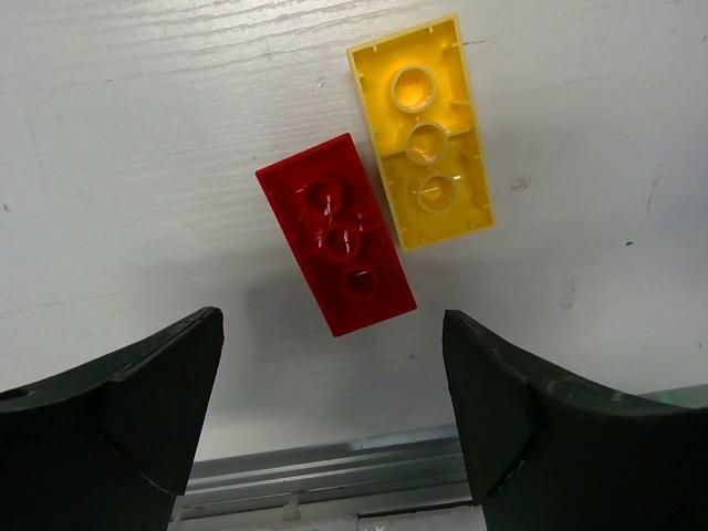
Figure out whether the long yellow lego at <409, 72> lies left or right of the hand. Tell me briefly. The long yellow lego at <409, 72> is positioned to the gripper's right.
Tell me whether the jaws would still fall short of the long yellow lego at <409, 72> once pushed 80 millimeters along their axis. No.
